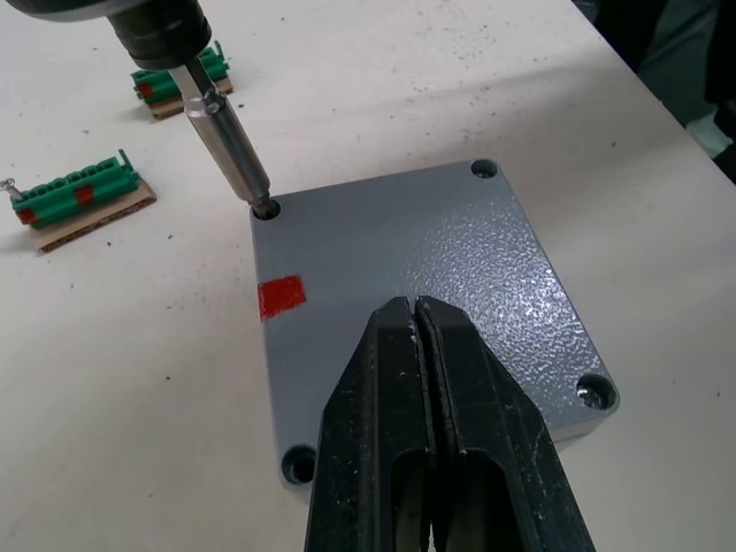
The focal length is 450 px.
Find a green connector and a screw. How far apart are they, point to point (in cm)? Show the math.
Green connector: at (47, 204), depth ≈ 18.7 cm
Screw: at (6, 184), depth ≈ 17.6 cm
Offset across the image ≈ 1.1 cm
Depth offset = 18.7 - 17.6 = 1.1 cm
Straight-line distance = √(offset across the image² + depth offset²) = √(1.1² + 1.1²) = 1.6 cm
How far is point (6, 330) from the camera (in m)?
0.170
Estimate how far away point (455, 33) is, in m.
0.274
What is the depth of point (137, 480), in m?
0.137
